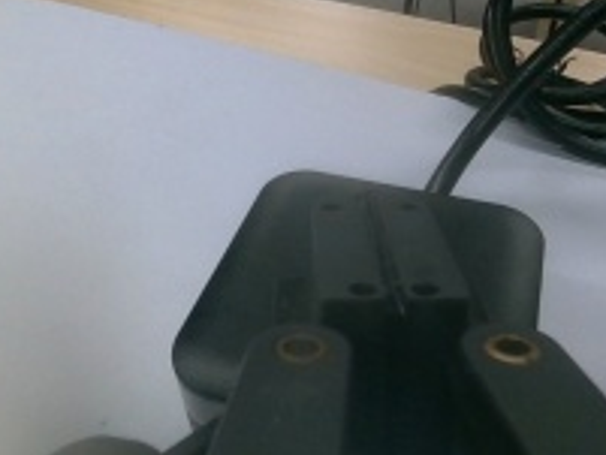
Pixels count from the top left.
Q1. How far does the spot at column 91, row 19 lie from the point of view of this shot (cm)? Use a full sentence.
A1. The distance from the camera to the spot at column 91, row 19 is 33.1 centimetres.

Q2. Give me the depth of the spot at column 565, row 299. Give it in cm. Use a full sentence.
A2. From the lens, the spot at column 565, row 299 is about 19.1 centimetres away.

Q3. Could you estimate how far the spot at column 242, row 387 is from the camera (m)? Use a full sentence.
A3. The range from the camera to the spot at column 242, row 387 is 0.065 metres.

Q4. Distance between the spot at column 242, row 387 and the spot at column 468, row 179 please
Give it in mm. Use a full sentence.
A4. The segment joining the spot at column 242, row 387 and the spot at column 468, row 179 has a length of 178 millimetres.

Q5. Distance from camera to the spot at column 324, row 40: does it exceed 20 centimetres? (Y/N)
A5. Y

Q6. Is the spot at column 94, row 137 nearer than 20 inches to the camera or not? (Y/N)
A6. Y

